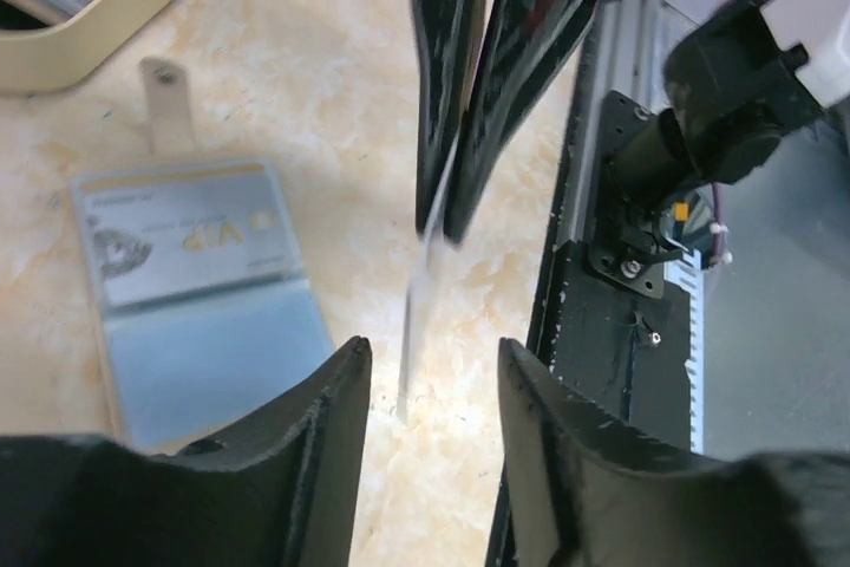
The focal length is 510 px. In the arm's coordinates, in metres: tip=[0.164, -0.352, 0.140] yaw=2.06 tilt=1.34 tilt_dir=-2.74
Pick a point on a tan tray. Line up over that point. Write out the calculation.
Tan tray: at (40, 59)
Going straight down, the gripper lands at: (341, 428)
Error right in the image ≈ -0.164 m
Error up in the image ≈ 0.149 m
Image right, in the arm's axes = (cos(yaw), sin(yaw)) = (cos(2.06), sin(2.06)) = (-0.470, 0.883)
Image up, in the arm's axes = (-sin(yaw), cos(yaw)) = (-0.883, -0.470)
Move = error right × image right + error up × image up = -0.164 × (-0.470, 0.883) + 0.149 × (-0.883, -0.470) = (-0.054, -0.215) m
New position = tip + move = (0.164, -0.352) + (-0.054, -0.215) = (0.110, -0.567) m
Distance to move = √((-0.054)² + (-0.215)²) = 0.222 m
Already lined up (within 0.02 m)? 0.222 ≥ 0.02, so no
